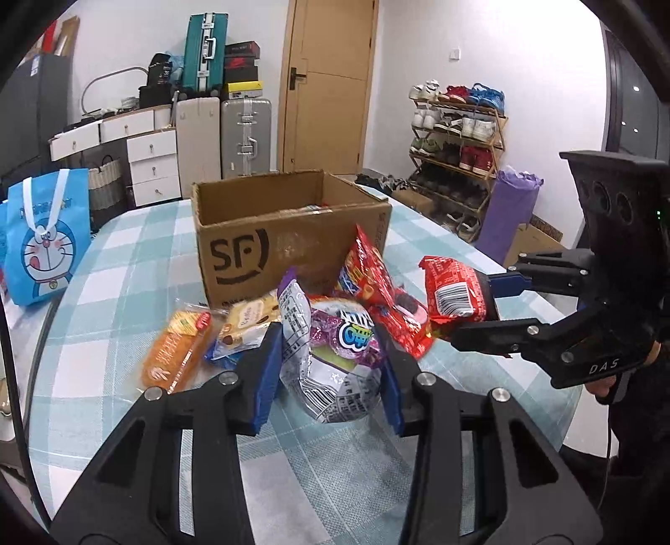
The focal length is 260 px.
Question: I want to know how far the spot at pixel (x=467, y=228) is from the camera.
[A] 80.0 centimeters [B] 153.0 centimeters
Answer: B

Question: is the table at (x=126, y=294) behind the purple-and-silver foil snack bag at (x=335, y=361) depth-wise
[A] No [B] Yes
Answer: B

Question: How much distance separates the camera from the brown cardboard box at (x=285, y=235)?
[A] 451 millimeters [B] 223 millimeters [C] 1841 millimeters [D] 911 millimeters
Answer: B

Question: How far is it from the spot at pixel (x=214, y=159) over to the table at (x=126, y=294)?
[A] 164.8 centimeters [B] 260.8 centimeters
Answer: A

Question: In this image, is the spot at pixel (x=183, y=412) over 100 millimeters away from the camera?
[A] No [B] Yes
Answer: A

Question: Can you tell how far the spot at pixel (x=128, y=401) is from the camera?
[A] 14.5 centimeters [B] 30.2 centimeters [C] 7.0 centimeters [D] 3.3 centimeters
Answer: A

